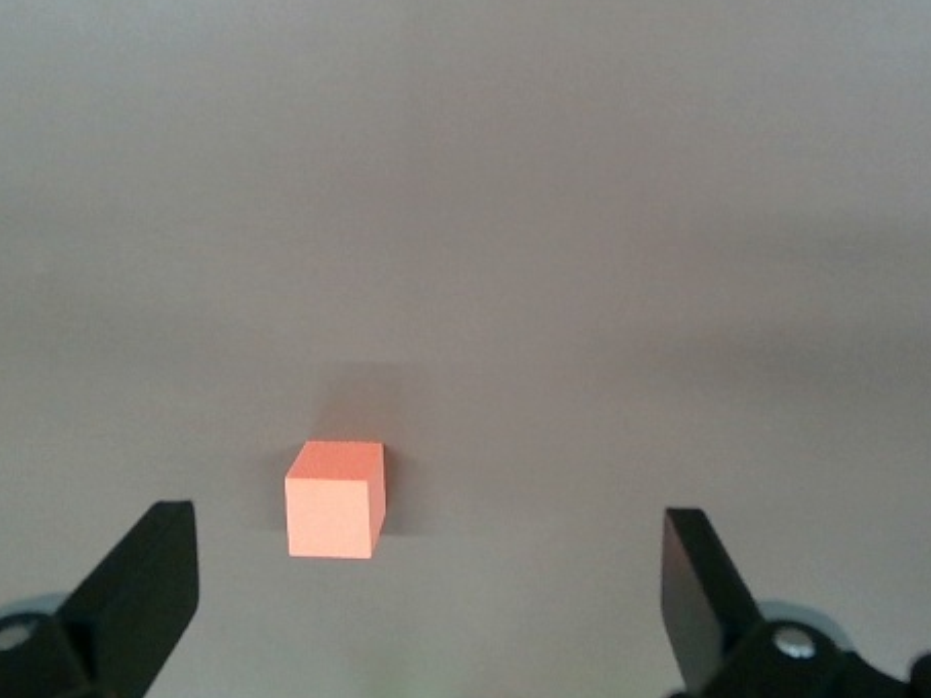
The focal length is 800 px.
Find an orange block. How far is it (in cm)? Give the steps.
Location: (335, 477)
Edges: (335, 442), (335, 557)
Span in the image = 557 - 442 = 115 px
True span ≈ 8.2 cm
Distance = focal length * true span / span in the image = 800 * 8.2 / 115 = 57.0 cm
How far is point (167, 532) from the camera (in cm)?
13.7
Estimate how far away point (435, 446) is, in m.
0.613
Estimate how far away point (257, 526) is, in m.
0.637
